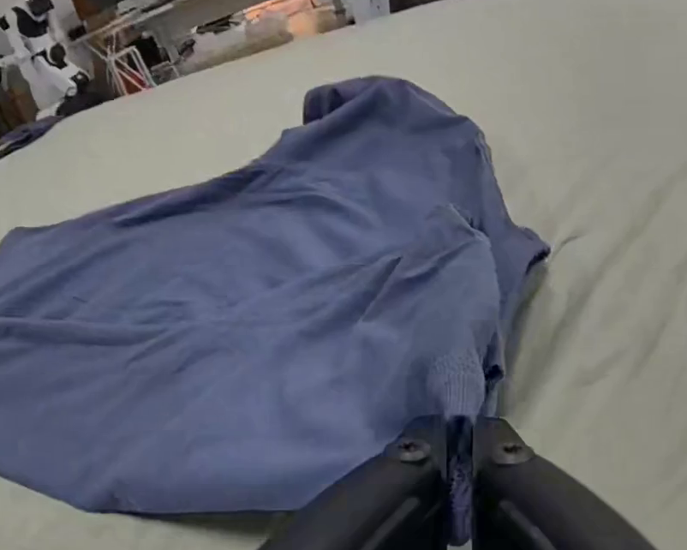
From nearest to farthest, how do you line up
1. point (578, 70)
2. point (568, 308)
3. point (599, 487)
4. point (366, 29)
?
point (599, 487), point (568, 308), point (578, 70), point (366, 29)

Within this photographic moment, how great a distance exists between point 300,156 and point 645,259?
0.997 ft

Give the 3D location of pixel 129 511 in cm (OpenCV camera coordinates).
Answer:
(-12.4, 13.1, 24.2)

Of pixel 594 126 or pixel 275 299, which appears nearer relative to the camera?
pixel 275 299

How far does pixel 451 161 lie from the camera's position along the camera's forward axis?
354 millimetres

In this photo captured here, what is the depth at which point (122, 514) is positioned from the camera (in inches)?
9.54

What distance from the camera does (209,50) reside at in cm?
206.4

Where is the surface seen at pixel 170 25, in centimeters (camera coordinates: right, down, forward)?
(-70.3, -90.4, 164.0)

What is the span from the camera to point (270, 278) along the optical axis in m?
0.338

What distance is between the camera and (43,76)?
3396 millimetres

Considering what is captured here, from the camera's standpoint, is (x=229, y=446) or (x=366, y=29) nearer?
(x=229, y=446)

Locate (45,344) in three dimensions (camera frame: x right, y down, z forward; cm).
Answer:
(-23.7, 6.0, 34.7)

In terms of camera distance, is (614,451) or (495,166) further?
(495,166)

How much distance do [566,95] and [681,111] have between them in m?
0.115

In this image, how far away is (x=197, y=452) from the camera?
0.238 meters

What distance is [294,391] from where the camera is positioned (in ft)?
0.806

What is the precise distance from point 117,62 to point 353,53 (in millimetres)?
4266

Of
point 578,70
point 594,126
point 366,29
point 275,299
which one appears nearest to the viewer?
point 275,299

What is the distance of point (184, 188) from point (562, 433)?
0.414 metres

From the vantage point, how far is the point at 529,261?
0.253m

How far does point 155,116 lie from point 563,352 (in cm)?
83.6

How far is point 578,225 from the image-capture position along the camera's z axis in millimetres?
274

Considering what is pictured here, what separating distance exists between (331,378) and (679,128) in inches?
12.58
